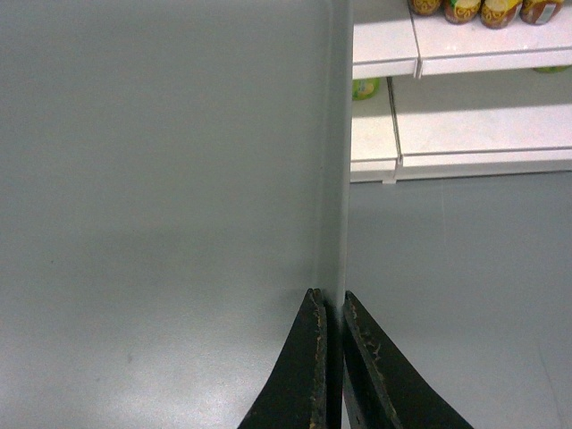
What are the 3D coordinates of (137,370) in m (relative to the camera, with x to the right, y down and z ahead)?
(-0.046, 0.045, 0.107)

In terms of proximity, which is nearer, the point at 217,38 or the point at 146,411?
the point at 146,411

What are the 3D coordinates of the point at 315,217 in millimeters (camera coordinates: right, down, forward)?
(8, -1, 126)

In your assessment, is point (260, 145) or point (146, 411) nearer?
point (146, 411)

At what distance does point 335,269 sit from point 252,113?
67 mm

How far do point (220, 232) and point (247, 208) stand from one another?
0.46 inches

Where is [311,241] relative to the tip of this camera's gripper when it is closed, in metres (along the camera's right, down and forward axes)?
(-0.003, -0.016, 0.015)

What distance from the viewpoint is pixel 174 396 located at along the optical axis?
0.345ft

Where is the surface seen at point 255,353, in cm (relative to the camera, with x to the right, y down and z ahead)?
(-1.1, 3.9, 10.6)

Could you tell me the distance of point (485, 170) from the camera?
3.092 feet

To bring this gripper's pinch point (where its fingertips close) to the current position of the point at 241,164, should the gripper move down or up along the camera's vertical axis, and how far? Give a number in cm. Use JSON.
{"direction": "up", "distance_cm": 4.3}

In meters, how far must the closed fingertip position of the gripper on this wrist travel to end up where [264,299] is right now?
0.018

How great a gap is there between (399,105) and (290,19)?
2.982 feet

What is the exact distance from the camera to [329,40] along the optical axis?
14.7 centimetres

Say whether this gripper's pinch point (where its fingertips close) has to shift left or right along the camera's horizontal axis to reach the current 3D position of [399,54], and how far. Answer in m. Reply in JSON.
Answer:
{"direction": "right", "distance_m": 0.210}

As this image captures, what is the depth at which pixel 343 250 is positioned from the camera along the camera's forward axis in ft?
0.355

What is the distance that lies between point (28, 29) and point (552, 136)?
3.546 feet

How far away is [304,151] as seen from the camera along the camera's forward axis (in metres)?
0.123

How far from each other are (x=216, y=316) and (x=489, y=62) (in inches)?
31.76

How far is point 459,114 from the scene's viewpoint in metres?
0.964

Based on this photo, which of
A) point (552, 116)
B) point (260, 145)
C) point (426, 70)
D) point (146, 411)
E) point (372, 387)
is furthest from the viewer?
point (552, 116)

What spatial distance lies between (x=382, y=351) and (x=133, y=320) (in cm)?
7.6

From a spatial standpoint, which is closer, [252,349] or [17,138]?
[252,349]

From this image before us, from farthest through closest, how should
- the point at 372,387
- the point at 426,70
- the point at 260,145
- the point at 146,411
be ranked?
1. the point at 426,70
2. the point at 260,145
3. the point at 146,411
4. the point at 372,387

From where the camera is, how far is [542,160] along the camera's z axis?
88.8 cm

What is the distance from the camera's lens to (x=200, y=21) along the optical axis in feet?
0.481

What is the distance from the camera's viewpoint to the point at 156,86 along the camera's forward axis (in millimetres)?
137
